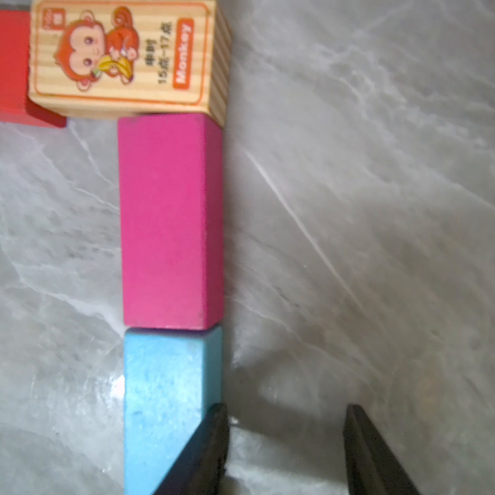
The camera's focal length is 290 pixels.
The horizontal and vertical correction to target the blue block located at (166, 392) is 3.8 cm to the left and 1.1 cm up.
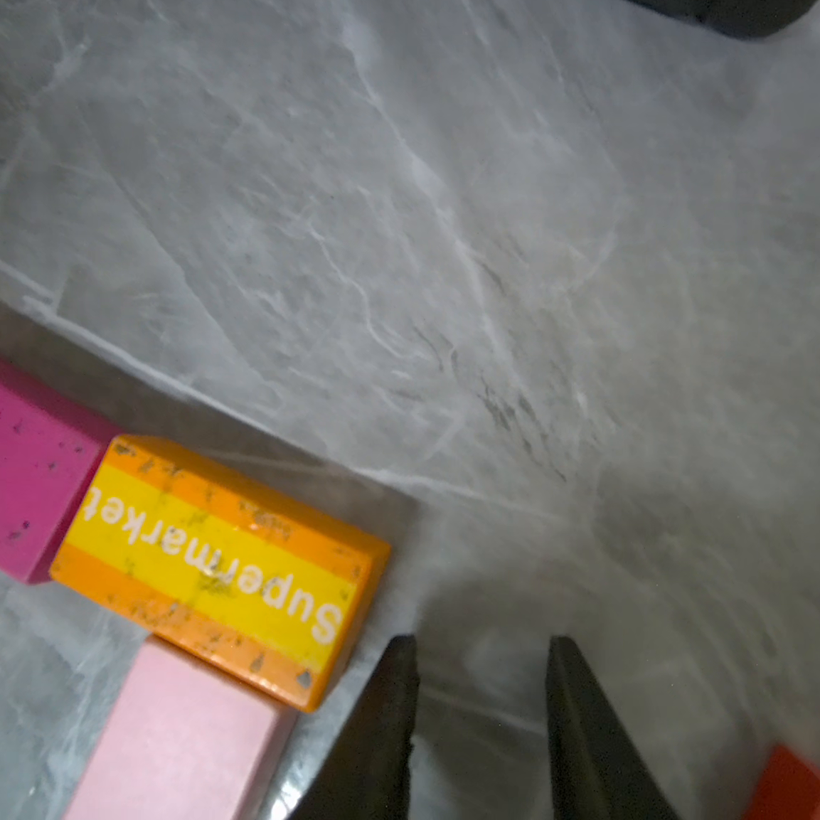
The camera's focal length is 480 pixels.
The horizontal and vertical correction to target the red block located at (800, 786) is 5.6 cm to the right and 0.9 cm down.
